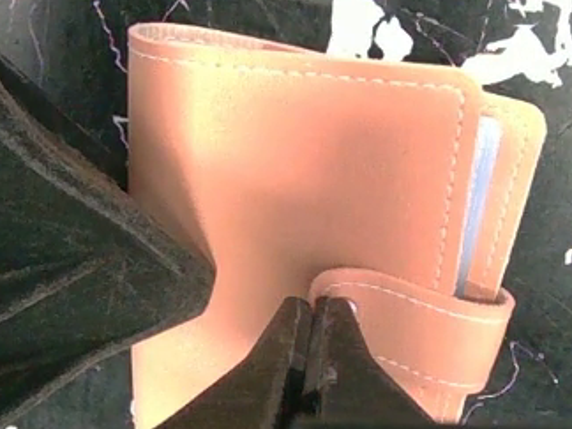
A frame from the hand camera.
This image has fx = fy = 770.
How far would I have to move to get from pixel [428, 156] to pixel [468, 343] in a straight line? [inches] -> 1.6
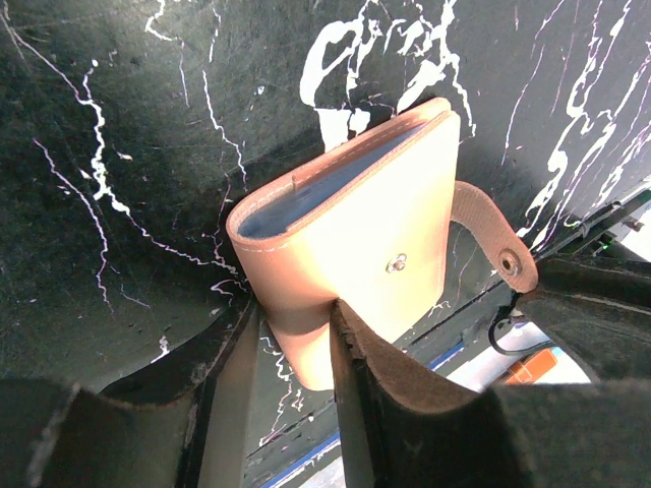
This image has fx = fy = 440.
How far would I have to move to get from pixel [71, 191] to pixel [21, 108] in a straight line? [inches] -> 0.8
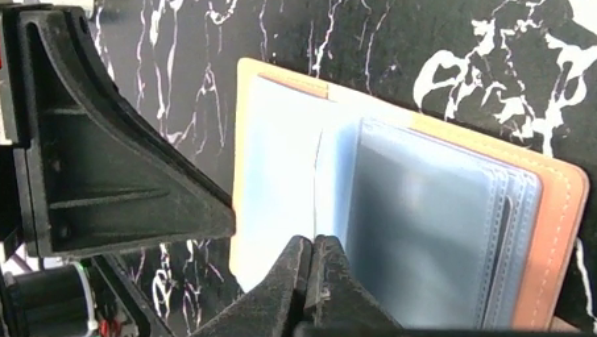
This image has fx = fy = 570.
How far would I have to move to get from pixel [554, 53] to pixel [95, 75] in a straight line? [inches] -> 7.2
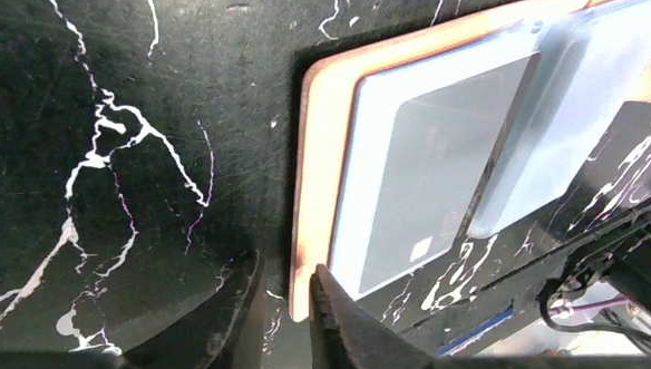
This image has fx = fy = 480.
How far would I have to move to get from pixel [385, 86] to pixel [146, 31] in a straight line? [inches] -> 2.2
